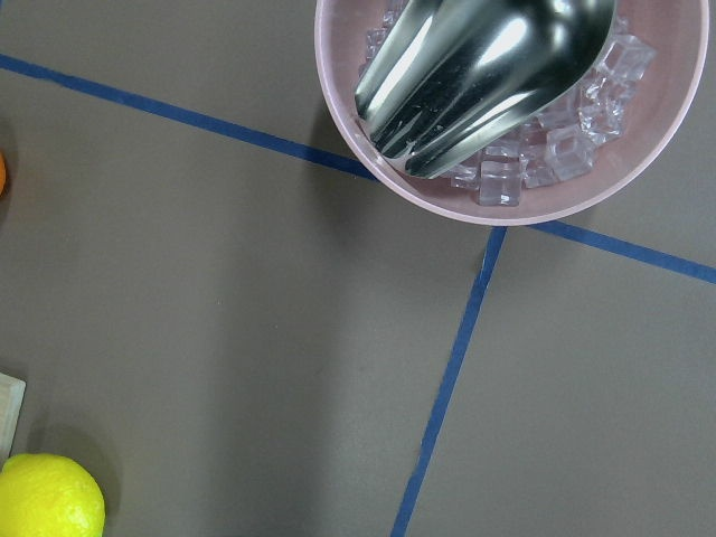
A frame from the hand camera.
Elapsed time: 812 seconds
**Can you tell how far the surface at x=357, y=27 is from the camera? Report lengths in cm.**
31.3 cm

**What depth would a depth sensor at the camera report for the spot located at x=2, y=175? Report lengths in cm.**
37.6 cm

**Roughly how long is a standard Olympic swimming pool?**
A standard Olympic swimming pool is 50 metres long.

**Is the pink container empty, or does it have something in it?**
It has something in it

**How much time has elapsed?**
812 seconds

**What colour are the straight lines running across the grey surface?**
Blue

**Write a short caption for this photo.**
A shiny metal scoop rests on clear cubes in a pink bowl, with a round yellow object in the corner of a grey surface.

